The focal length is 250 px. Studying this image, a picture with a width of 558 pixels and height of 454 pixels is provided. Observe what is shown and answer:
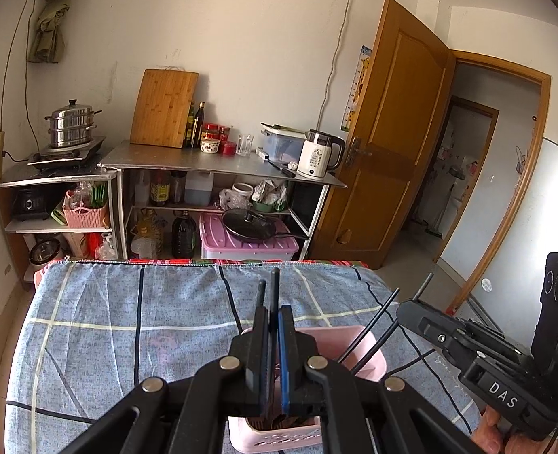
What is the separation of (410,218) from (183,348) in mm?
3454

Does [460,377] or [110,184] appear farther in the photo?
[110,184]

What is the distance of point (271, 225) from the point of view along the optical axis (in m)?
1.353

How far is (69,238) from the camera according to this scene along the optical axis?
103.3 cm

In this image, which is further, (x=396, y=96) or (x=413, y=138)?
(x=413, y=138)

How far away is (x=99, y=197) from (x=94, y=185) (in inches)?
2.54

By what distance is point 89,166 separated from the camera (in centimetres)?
82.8

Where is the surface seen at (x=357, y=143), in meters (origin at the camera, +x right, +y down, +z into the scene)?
(0.443, -0.477, 1.306)

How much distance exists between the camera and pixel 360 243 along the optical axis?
175.3 centimetres

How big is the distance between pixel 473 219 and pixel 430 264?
0.738 m

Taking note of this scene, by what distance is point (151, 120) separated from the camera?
111.9cm

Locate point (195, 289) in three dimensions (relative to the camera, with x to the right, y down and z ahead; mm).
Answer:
(-148, 109, 414)

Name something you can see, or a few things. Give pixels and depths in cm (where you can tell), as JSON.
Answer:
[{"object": "bamboo cutting board", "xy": [163, 108], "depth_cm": 111.4}, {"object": "steel steamer pot", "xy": [70, 126]}, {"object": "white electric kettle", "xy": [317, 154], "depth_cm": 115.5}, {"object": "brown wooden door", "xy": [388, 132], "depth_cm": 132.9}, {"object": "pink plastic utensil holder", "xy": [377, 367], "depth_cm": 22.0}, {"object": "table stand metal kitchen shelves", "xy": [214, 160], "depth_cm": 113.9}]

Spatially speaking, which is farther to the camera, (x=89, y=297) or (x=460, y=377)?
(x=89, y=297)

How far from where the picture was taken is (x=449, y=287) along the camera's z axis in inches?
83.64

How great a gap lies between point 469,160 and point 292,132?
3161 mm

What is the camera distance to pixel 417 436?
0.041 metres

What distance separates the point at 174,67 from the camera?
42.02 inches
